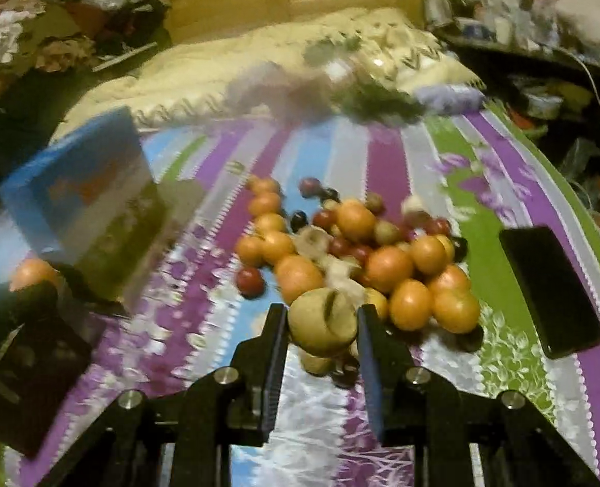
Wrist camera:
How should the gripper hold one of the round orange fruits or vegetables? Gently, to avoid bruising it.
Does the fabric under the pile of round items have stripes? Yes, it has colorful stripes.
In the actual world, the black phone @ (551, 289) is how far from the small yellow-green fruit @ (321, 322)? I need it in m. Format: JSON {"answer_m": 0.273}
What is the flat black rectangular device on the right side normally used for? It looks like a smartphone, which is used for calls, messages and apps.
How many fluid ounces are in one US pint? 16 fluid ounces
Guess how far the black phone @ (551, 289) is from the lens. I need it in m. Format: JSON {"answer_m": 0.239}
